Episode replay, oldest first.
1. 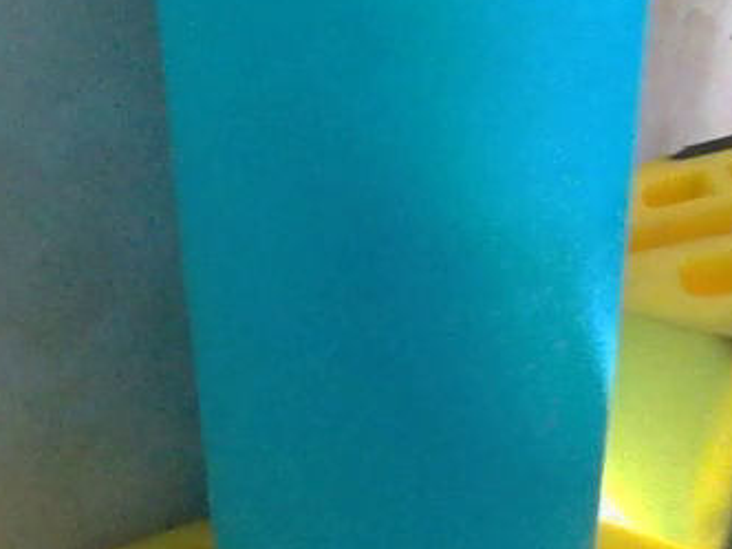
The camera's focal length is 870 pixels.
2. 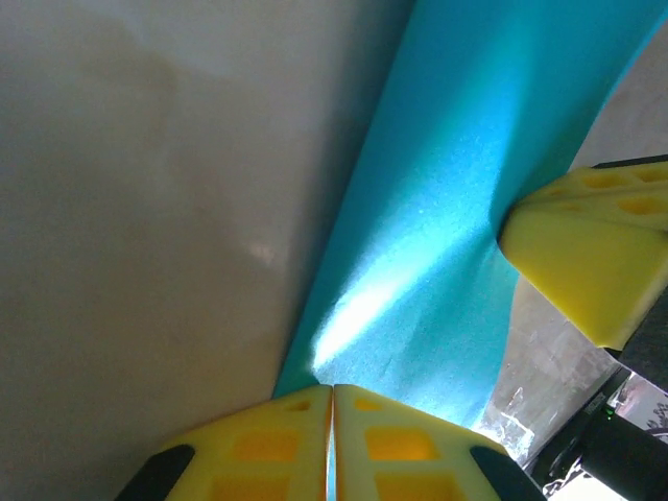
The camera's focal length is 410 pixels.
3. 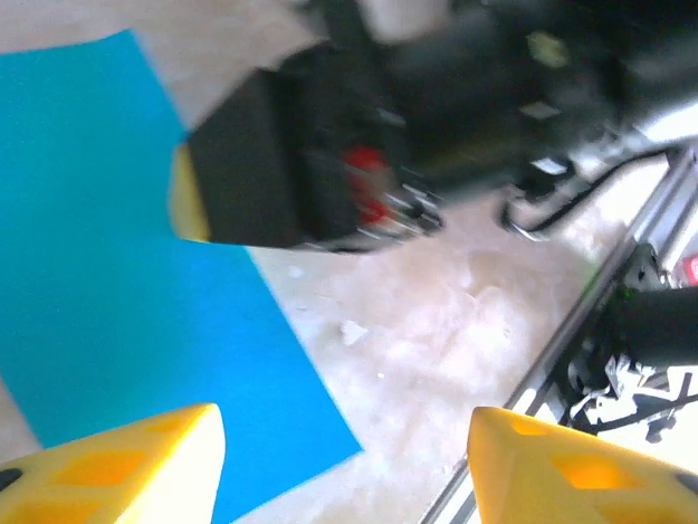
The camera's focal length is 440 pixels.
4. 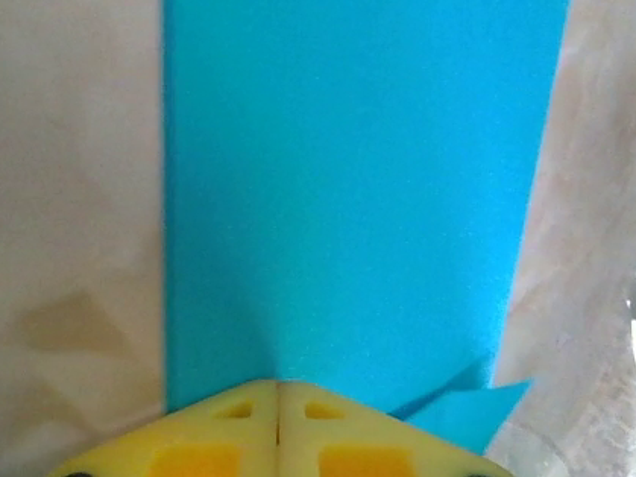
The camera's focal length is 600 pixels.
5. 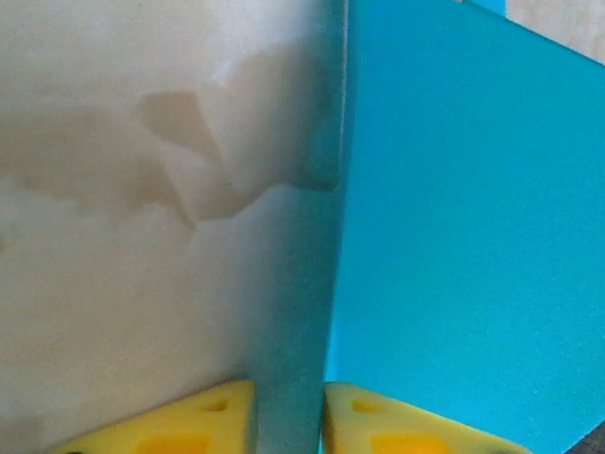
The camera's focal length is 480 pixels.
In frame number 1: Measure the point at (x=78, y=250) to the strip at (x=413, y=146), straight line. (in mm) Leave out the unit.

40

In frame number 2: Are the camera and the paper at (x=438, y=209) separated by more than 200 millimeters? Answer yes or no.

no

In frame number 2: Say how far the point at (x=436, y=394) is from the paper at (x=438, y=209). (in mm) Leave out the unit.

72

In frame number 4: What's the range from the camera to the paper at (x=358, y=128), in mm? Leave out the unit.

90

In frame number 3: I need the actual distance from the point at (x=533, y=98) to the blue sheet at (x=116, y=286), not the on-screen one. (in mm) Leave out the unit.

157

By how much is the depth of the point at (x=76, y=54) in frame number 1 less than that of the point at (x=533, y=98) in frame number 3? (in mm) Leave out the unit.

43

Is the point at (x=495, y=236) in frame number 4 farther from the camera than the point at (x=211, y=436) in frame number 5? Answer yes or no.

yes

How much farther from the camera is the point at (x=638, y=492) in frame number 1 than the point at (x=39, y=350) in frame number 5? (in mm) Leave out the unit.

45

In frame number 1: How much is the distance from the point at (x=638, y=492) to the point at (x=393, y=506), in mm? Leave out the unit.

57

